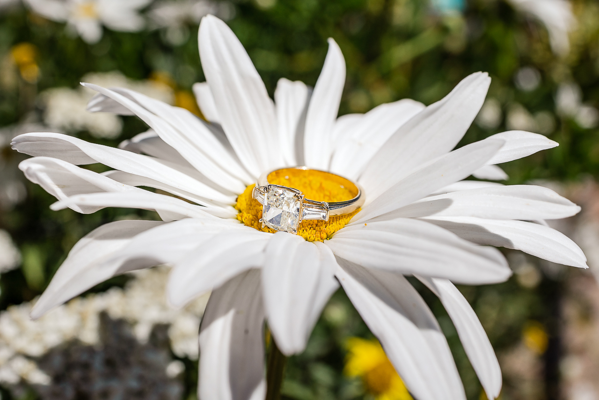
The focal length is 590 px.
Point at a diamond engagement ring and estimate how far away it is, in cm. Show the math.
Pixel: (295, 202)
Edges: (254, 198), (364, 198)
Apparent size = 364 - 254 = 110 px
True size ≈ 2.0 cm
Distance from the camera = focal length · true size / apparent size = 590 · 2.0 / 110 = 10.7 cm
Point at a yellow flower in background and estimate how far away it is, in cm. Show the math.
Pixel: (26, 61)
Edges: (20, 43), (34, 83)
Apparent size = √((34 - 20)² + (83 - 43)²) = 42 px
True size ≈ 1.7 cm
Distance from the camera = focal length · true size / apparent size = 590 · 1.7 / 42 = 23.9 cm
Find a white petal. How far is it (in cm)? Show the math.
Pixel: (113, 161)
Edges: (15, 137), (232, 197)
Apparent size = √((232 - 15)² + (197 - 137)²) = 225 px
True size ≈ 3.8 cm
Distance from the camera = focal length · true size / apparent size = 590 · 3.8 / 225 = 10.0 cm
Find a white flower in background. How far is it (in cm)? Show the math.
Pixel: (76, 100)
Edges: (44, 115), (170, 89)
Apparent size = √((170 - 44)² + (115 - 89)²) = 129 px
True size ≈ 4.2 cm
Distance from the camera = focal length · true size / apparent size = 590 · 4.2 / 129 = 19.2 cm
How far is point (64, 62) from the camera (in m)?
0.24
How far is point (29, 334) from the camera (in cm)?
12.1
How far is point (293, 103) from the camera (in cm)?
13.6
